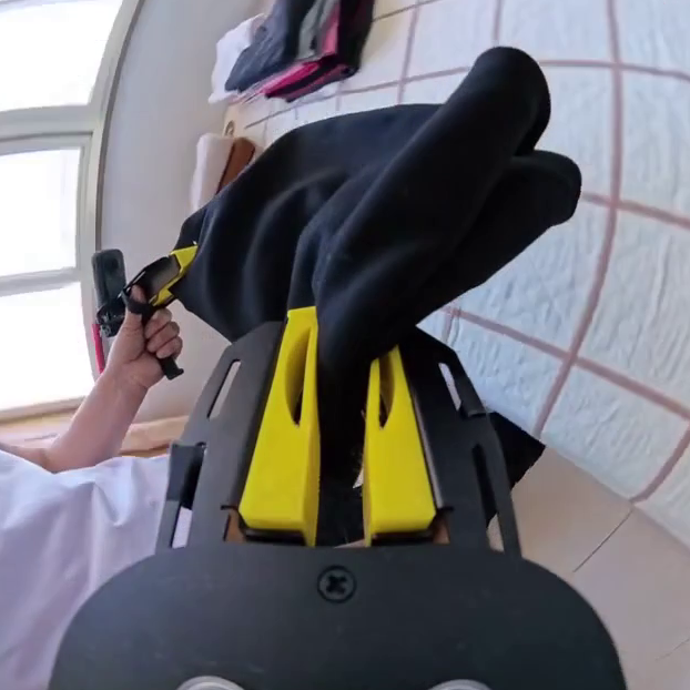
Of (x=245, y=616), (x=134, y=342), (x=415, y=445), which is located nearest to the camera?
(x=245, y=616)

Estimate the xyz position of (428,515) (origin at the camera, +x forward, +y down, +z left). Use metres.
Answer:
(0.061, 0.037, -0.018)

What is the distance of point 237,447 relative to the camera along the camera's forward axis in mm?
73

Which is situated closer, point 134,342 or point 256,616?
point 256,616

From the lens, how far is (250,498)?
0.207ft

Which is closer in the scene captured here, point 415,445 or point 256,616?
point 256,616

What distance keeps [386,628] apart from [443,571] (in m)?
0.014

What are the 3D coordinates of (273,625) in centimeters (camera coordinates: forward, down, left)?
(3.8, 4.6, 1.2)

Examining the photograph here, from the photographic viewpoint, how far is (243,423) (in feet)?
0.260

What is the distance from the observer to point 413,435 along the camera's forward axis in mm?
77

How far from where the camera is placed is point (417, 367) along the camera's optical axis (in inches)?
3.76

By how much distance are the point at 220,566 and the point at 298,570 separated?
15 millimetres

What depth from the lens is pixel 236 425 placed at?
0.258 ft

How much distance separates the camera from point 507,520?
0.060m

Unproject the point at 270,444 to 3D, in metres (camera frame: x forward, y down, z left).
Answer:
(0.074, 0.025, 0.019)

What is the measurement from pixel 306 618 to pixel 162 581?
0.092 feet

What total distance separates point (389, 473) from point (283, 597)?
0.037m

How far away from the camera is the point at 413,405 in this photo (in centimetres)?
8.5

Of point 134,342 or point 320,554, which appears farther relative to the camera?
point 134,342

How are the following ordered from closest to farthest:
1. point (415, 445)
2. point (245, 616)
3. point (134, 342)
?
point (245, 616) < point (415, 445) < point (134, 342)

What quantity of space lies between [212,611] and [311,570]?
0.064ft

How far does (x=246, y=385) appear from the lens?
8.9cm
